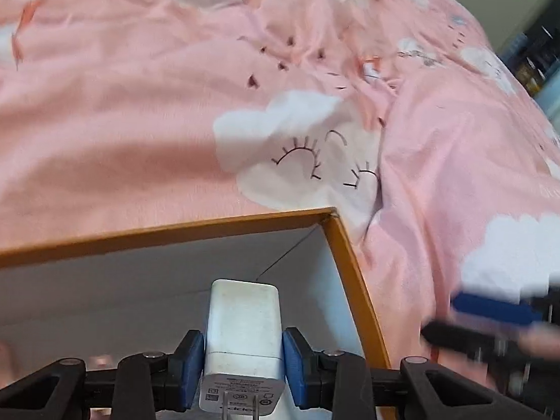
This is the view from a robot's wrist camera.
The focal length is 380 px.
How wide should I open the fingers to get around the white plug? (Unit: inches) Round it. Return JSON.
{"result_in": 1}
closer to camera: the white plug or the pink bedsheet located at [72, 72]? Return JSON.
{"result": "white plug"}
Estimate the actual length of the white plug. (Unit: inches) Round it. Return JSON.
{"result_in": 2}
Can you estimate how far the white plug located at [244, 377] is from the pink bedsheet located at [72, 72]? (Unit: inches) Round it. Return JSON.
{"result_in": 11}
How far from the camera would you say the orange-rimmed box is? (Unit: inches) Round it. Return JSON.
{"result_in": 9}
